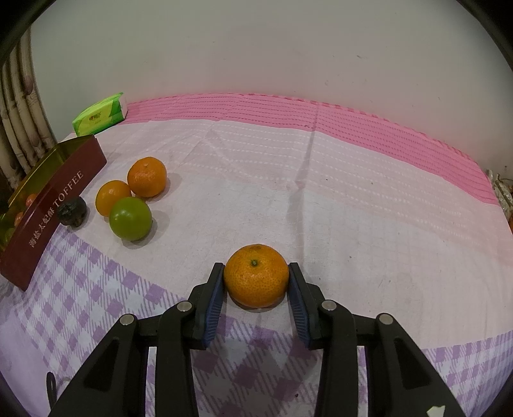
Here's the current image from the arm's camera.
Does a 7 cm opening suffice to grasp the orange across its width?
Yes
How far would I have to move to get from the checked cloth located at (353, 192) to the orange located at (256, 275) in a straight line (cm)? Round it.
~13 cm
